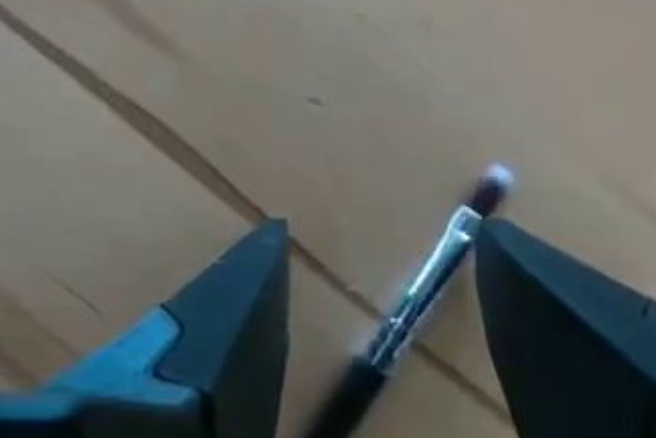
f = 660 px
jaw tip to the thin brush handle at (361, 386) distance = 1 inch
